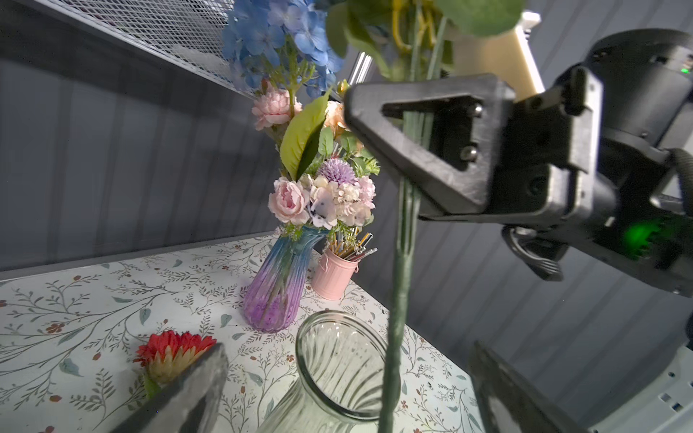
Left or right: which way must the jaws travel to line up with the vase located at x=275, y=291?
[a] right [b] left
[b] left

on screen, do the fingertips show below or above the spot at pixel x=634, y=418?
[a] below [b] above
[b] above

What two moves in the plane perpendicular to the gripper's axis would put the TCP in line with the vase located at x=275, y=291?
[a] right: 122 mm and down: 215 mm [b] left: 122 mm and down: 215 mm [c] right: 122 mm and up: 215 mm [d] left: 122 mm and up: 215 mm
[b] left: 122 mm and down: 215 mm

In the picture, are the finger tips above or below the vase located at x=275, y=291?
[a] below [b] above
[a] below

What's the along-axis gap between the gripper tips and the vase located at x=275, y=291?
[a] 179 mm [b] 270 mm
[b] 270 mm

